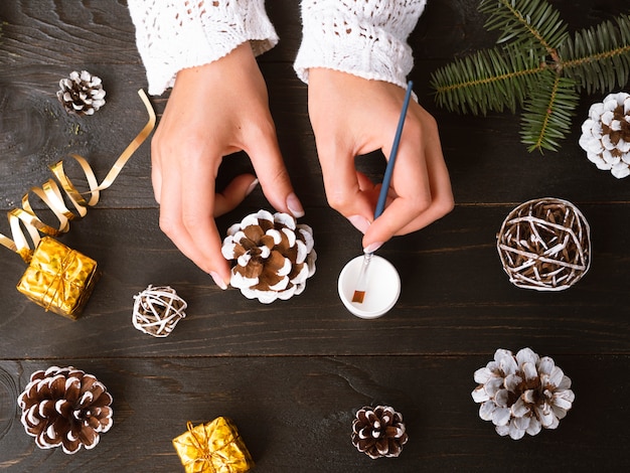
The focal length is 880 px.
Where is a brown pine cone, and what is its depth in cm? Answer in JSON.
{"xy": [65, 409], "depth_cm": 64.2}
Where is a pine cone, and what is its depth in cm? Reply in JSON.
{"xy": [522, 392], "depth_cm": 63.2}
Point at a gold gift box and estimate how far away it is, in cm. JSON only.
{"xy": [58, 278], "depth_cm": 65.1}
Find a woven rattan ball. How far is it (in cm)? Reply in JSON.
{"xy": [544, 245], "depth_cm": 61.7}
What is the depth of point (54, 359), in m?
0.673
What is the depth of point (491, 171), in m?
0.674
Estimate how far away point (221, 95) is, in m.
0.610
